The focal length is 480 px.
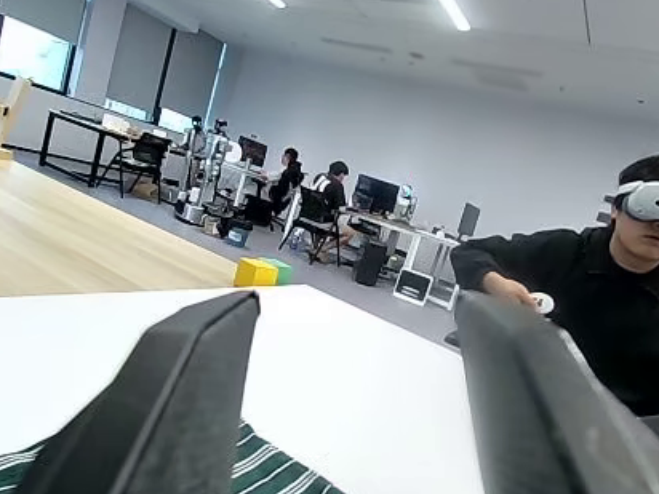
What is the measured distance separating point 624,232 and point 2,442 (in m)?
0.943

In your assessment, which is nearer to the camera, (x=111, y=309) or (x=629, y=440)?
(x=629, y=440)

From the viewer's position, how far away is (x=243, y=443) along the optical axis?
334 millimetres

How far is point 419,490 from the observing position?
34.9cm

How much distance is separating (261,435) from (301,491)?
61 mm

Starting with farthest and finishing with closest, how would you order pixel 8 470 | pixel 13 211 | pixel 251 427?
pixel 13 211, pixel 251 427, pixel 8 470

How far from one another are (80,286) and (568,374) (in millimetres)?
526

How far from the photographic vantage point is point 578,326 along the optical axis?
0.933 meters

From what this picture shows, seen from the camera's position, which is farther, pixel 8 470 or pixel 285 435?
pixel 285 435

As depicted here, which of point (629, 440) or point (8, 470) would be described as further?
point (8, 470)

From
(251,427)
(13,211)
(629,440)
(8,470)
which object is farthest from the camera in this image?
(13,211)

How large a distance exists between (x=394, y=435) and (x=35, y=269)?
403mm

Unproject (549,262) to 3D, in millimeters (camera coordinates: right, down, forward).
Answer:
(442, 32, 961)

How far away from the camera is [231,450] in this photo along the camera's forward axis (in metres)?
0.087

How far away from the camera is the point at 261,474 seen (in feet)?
1.013

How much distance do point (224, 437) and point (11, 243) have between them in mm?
592

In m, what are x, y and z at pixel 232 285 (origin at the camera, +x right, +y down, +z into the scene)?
(-0.139, 0.056, 0.700)

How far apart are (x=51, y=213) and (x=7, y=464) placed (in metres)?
0.563

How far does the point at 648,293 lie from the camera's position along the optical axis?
2.950 feet

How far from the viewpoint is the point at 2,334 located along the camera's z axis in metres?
0.373

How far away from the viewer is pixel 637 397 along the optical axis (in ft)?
2.987

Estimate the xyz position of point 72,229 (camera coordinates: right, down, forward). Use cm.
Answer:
(-36.3, -2.5, 69.5)

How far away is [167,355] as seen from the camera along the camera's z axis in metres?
0.070
